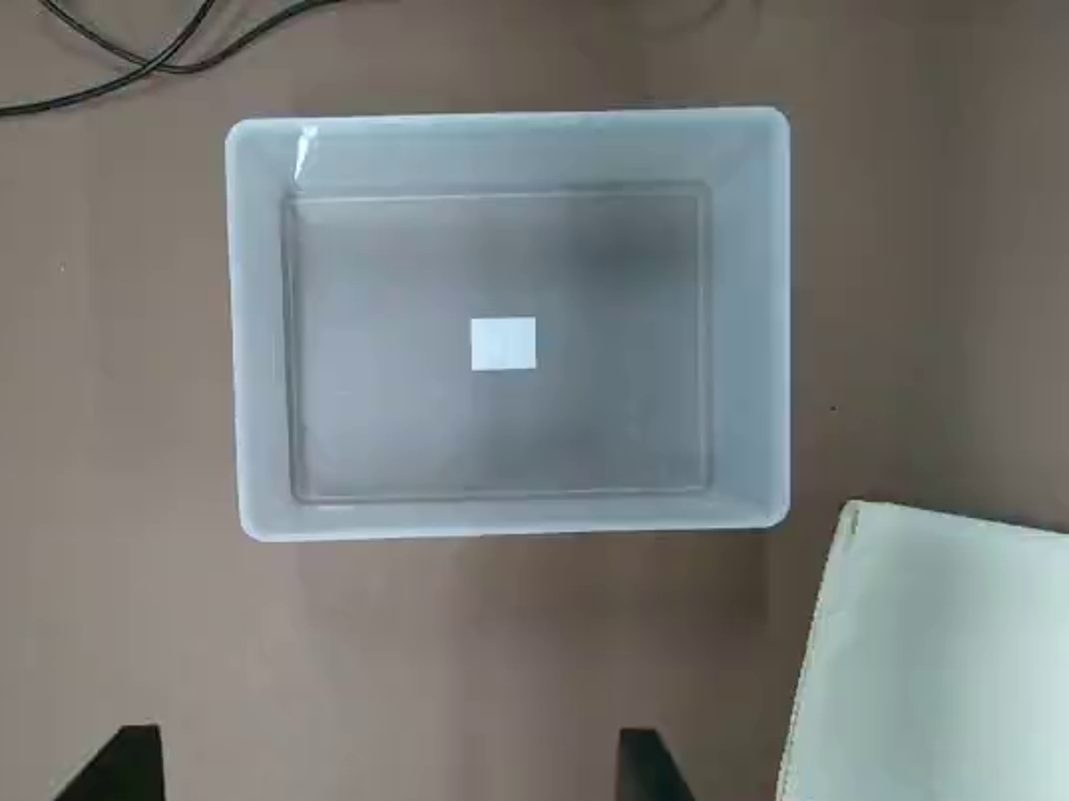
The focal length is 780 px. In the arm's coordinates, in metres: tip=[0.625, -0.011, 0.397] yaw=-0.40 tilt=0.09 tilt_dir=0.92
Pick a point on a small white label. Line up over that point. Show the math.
Small white label: pixel (504, 343)
Spot straight below the gripper: (421, 536)
Offset right in the picture ≈ 0.059 m
Offset up in the picture ≈ 0.136 m
Picture right, in the arm's axes = (cos(yaw), sin(yaw)) = (cos(-0.40), sin(-0.40)) = (0.921, -0.389)
Picture up, in the arm's axes = (-sin(yaw), cos(yaw)) = (0.389, 0.921)
Move = offset right × picture right + offset up × picture up = 0.059 × (0.921, -0.389) + 0.136 × (0.389, 0.921) = (0.107, 0.102) m
New position = tip + move = (0.625, -0.011) + (0.107, 0.102) = (0.732, 0.091) m
Distance to move = √(0.107² + 0.102²) = 0.148 m
Lined up before moving (within 0.02 m)? 0.148 ≥ 0.02, so no
